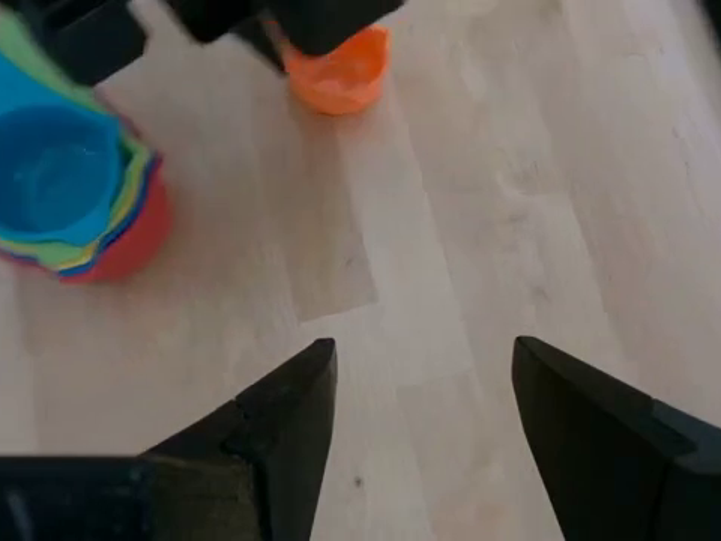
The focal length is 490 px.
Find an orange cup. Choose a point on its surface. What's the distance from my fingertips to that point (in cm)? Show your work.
Where the fingertips would meet: at (423, 356), depth ≈ 10.9 cm
Orange cup: at (341, 96), depth ≈ 27.6 cm
Ahead = object depth - fingertip depth = 27.6 - 10.9 = 16.7 cm
Right of the fingertips ≈ -3.0 cm
Down from the fingertips ≈ -11.8 cm
Total distance = √(ahead² + right² + down²) = √(16.7² + (-3.0)² + (-11.8)²) = 20.7 cm
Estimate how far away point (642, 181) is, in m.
0.33
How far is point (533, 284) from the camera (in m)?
0.30
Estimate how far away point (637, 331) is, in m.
0.31
